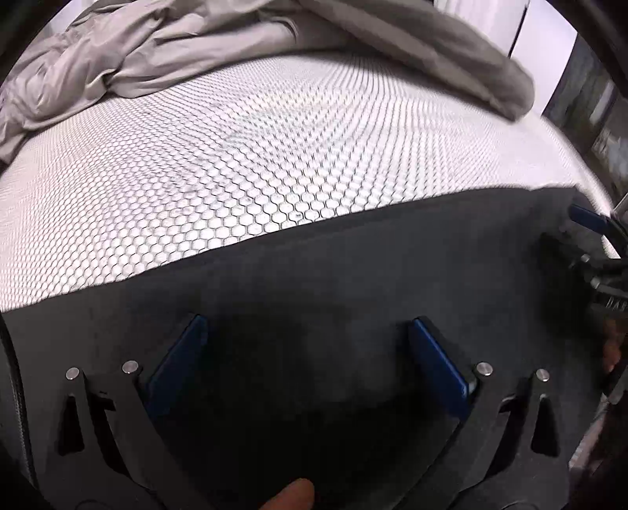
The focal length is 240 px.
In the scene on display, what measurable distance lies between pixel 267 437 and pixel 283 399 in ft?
0.073

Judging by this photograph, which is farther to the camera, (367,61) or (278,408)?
(367,61)

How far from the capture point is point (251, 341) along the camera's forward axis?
0.115 meters

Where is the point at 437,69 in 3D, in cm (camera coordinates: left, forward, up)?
(-26.1, 33.7, 37.2)

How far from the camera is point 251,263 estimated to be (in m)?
0.136

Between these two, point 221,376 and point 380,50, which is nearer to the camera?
point 221,376

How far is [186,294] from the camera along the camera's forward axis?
0.405 ft

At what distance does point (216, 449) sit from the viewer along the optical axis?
0.276 feet

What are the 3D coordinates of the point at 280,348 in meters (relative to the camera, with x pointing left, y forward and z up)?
(0.015, 0.115, -0.048)

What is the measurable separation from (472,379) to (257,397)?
95 mm

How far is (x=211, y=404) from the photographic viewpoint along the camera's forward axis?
97mm

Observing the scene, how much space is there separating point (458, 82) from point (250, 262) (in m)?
0.546

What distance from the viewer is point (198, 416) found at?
3.64 inches

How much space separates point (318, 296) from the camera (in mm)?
130

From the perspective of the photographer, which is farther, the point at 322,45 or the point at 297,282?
the point at 322,45

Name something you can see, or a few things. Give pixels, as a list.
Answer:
- crumpled grey blanket [137, 59]
- white honeycomb-patterned bed [255, 165]

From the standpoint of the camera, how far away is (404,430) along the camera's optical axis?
94mm

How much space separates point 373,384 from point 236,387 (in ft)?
0.226
